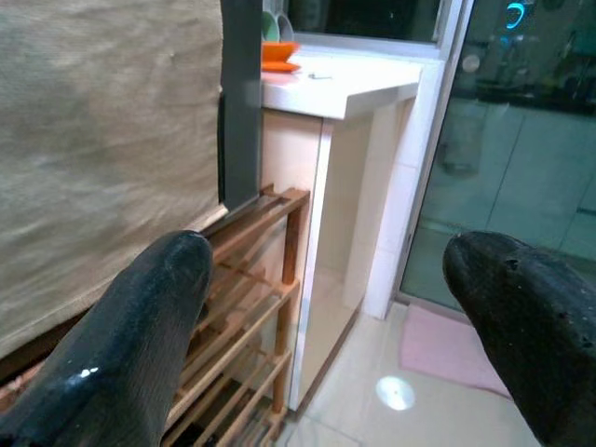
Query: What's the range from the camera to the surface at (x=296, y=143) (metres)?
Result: 0.610 m.
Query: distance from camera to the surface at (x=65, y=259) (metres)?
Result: 0.264 m or so.
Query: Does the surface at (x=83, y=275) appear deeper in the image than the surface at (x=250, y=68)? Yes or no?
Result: No
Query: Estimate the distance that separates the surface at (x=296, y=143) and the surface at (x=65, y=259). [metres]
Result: Close to 0.411 m.
